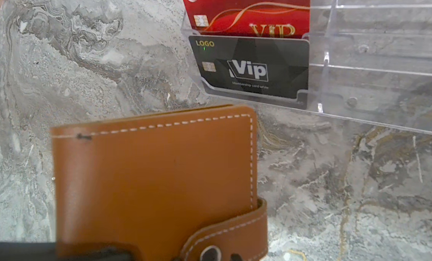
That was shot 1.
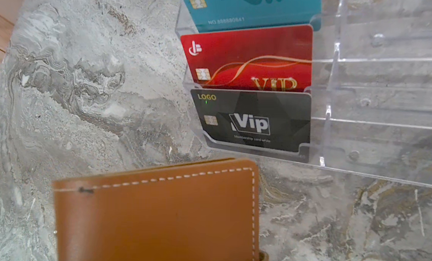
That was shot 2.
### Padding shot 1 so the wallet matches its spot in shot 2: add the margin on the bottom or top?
top

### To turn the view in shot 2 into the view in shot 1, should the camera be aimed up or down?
down

